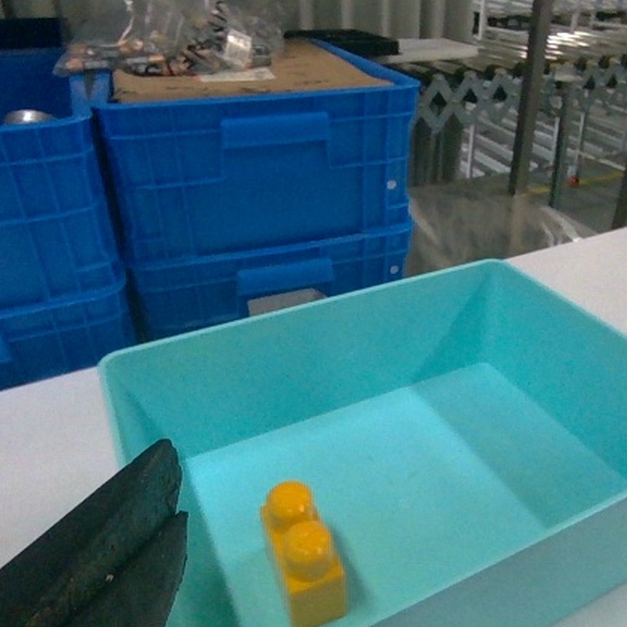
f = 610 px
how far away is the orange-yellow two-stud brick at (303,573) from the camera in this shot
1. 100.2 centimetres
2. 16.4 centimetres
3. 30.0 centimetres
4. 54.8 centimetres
3
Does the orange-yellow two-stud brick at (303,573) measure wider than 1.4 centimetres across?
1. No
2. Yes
2
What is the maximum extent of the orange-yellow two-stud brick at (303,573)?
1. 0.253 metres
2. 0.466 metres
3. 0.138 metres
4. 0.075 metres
4
